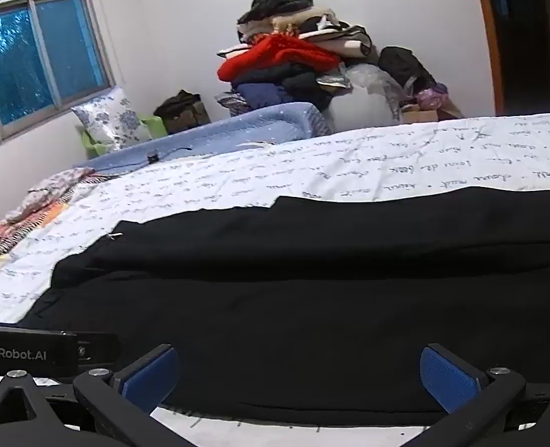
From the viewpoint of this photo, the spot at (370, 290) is 282 millimeters away.
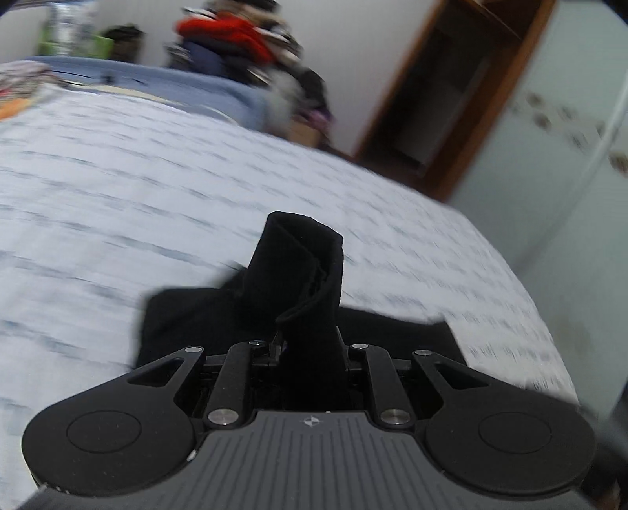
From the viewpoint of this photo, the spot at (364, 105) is 2306 millimeters away.
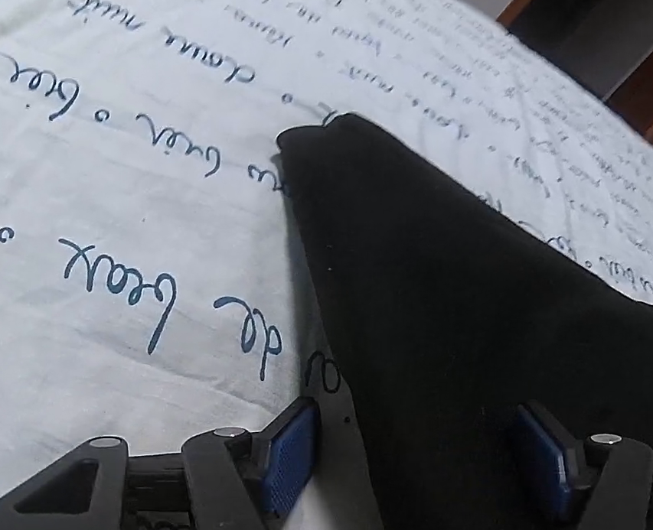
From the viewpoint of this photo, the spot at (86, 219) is 154 millimeters away.
